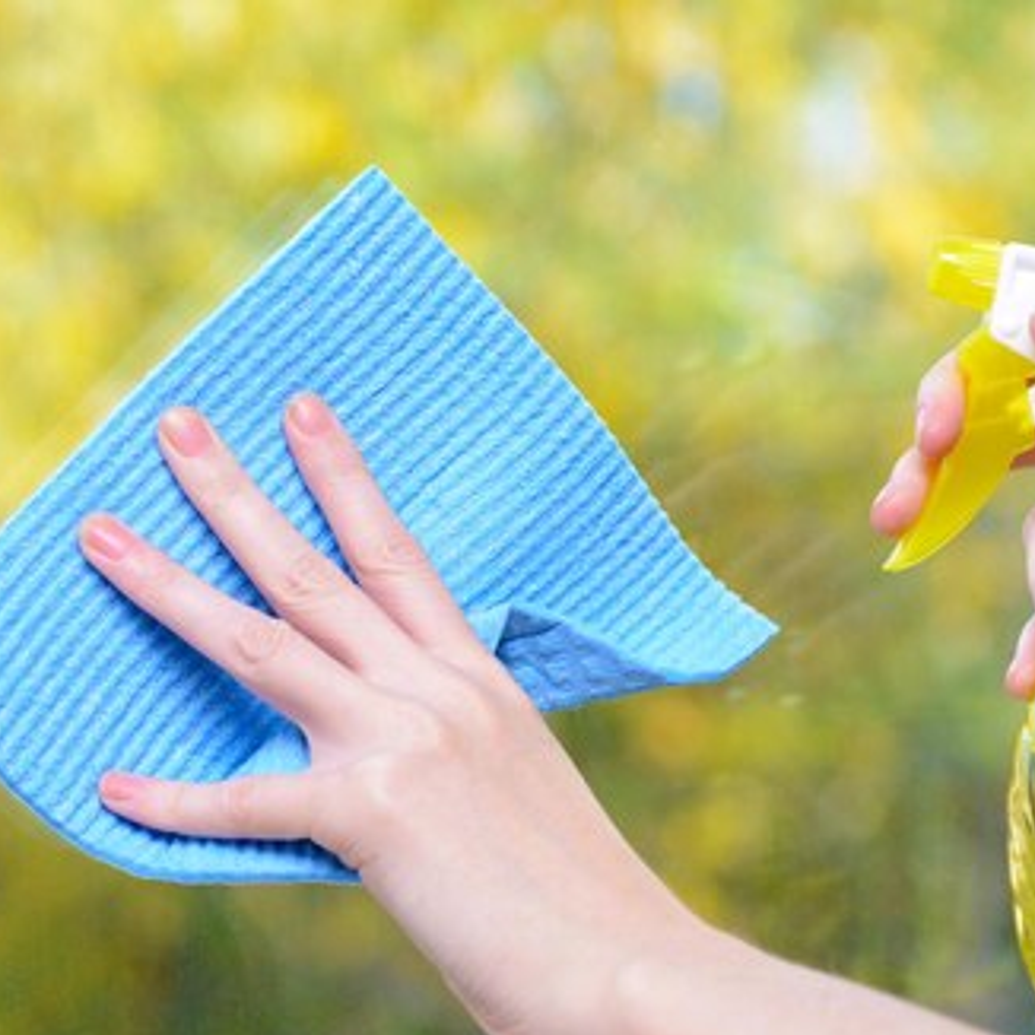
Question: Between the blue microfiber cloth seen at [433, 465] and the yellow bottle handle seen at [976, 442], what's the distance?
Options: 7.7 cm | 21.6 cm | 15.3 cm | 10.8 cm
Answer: 15.3 cm

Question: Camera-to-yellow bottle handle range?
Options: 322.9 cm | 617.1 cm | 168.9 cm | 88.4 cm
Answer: 88.4 cm

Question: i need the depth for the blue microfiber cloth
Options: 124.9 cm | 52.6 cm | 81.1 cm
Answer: 81.1 cm

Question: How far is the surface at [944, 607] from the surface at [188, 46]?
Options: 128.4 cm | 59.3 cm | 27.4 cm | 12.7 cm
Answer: 27.4 cm

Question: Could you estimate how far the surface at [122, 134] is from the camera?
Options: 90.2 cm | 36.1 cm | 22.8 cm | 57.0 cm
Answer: 90.2 cm

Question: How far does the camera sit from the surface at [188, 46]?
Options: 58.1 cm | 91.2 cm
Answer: 91.2 cm

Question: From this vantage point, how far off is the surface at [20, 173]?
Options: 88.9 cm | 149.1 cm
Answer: 88.9 cm

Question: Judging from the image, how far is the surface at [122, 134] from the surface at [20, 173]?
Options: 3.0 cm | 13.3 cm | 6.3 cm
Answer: 3.0 cm

